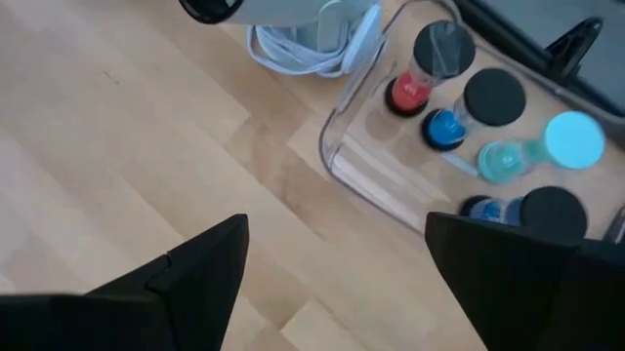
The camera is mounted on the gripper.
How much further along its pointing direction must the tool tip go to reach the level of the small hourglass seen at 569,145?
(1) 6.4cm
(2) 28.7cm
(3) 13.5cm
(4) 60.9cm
(3)
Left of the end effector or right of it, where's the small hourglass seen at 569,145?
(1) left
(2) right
(2)
